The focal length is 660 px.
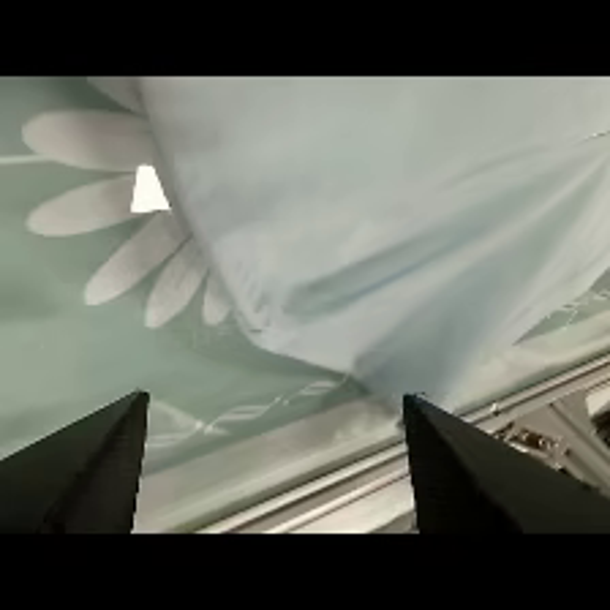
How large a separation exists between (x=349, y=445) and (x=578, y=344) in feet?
0.64

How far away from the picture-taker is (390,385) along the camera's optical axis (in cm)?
32.2

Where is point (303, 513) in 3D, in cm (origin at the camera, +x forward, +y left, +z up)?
(37.0, -1.1, -11.2)

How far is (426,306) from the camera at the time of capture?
0.29 meters

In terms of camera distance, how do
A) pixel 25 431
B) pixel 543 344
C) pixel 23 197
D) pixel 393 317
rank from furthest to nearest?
pixel 543 344 > pixel 393 317 > pixel 25 431 > pixel 23 197

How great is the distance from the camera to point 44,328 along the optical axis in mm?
175

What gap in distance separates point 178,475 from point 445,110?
17.3 centimetres

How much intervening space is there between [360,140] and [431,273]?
0.09 metres

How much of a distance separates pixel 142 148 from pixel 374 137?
0.246 ft

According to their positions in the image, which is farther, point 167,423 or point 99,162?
point 167,423

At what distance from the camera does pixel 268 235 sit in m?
0.20

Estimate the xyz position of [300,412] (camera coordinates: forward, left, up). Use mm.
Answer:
(291, -7, -43)

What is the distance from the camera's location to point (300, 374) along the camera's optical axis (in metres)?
0.27

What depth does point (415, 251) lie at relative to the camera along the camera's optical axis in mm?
253

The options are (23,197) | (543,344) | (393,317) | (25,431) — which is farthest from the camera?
(543,344)

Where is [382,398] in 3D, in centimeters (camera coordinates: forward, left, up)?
(32.8, -4.9, -4.2)

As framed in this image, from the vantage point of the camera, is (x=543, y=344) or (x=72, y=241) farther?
(x=543, y=344)

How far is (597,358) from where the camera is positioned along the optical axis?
48.2cm

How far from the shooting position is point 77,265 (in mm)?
166

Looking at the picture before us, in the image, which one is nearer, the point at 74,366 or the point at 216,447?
the point at 74,366

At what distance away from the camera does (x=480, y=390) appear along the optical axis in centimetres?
39.6

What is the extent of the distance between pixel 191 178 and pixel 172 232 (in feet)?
0.05

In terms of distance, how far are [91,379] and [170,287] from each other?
0.04m
